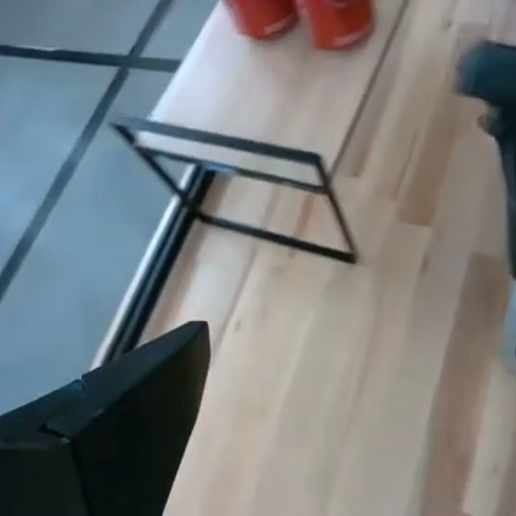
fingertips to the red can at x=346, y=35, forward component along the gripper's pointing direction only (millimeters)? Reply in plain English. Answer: The red can at x=346, y=35 lies ahead of the gripper tips, along the gripper axis, by 339 mm.
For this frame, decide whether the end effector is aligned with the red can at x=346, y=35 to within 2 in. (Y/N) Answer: N
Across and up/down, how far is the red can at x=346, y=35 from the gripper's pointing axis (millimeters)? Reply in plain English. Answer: To line the gripper up with the red can at x=346, y=35 in its own frame, it should move 6 mm to the right and 103 mm up.
